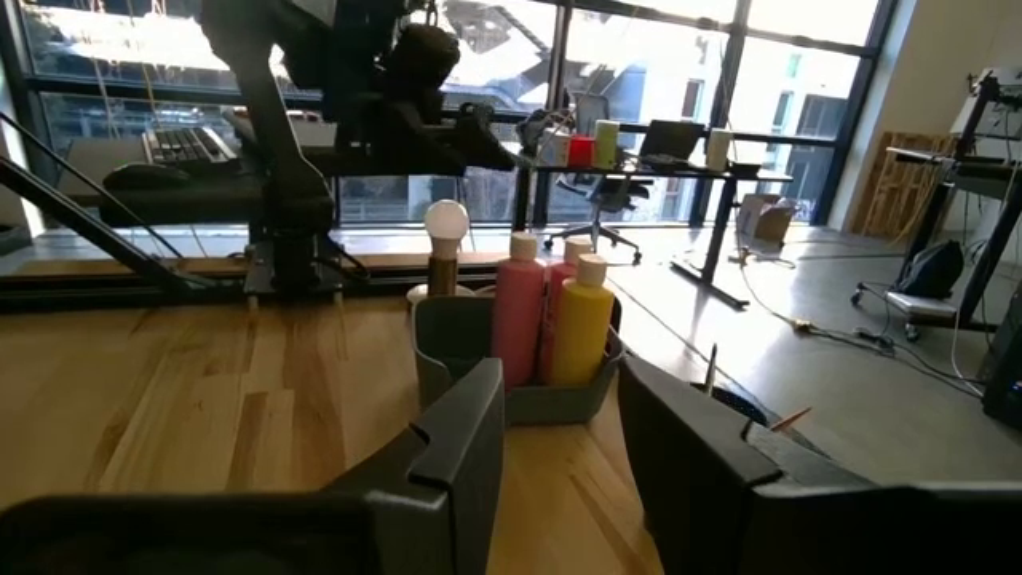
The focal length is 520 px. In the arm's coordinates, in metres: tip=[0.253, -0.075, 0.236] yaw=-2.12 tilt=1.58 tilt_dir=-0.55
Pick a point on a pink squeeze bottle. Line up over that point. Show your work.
Pink squeeze bottle: at (519, 270)
Going straight down, the gripper lands: below the image
Offset right in the image ≈ -0.005 m
Offset up in the image ≈ 0.376 m
Image right, in the arm's axes = (cos(yaw), sin(yaw)) = (cos(-2.12), sin(-2.12)) = (-0.522, -0.853)
Image up, in the arm's axes = (-sin(yaw), cos(yaw)) = (0.853, -0.522)
Move = offset right * image right + offset up * image up = -0.005 * (-0.522, -0.853) + 0.376 * (0.853, -0.522) = (0.323, -0.192) m
Goal = tip + move = (0.253, -0.075) + (0.323, -0.192) = (0.576, -0.267) m
Length of the move = sqrt(0.323^2 + (-0.192)^2) = 0.376 m
Lined up already (within 0.02 m)? 0.376 >= 0.02, so no
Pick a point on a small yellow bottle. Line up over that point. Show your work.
Small yellow bottle: at (586, 297)
Going straight down, the gripper lands: below the image
Offset right in the image ≈ 0.055 m
Offset up in the image ≈ 0.333 m
Image right, in the arm's axes = (cos(yaw), sin(yaw)) = (cos(-2.12), sin(-2.12)) = (-0.522, -0.853)
Image up, in the arm's axes = (-sin(yaw), cos(yaw)) = (0.853, -0.522)
Move = offset right * image right + offset up * image up = 0.055 * (-0.522, -0.853) + 0.333 * (0.853, -0.522) = (0.255, -0.221) m
Goal = tip + move = (0.253, -0.075) + (0.255, -0.221) = (0.508, -0.296) m
Length of the move = sqrt(0.255^2 + (-0.221)^2) = 0.337 m
Lined up already (within 0.02 m)? 0.337 >= 0.02, so no
